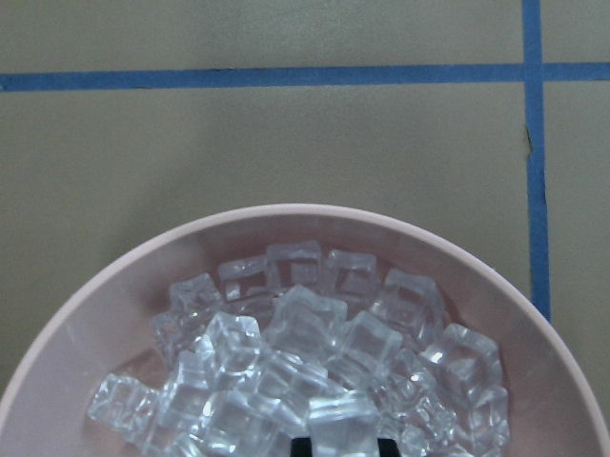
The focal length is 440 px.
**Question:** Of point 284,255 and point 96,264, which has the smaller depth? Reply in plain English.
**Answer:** Measured from the camera, the closer of point 284,255 and point 96,264 is point 284,255.

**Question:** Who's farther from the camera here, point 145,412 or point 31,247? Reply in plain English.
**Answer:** Out of point 145,412 and point 31,247, the one further from the camera is point 31,247.

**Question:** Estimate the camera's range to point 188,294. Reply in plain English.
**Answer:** From the viewpoint of this photo, point 188,294 is 187 mm away.

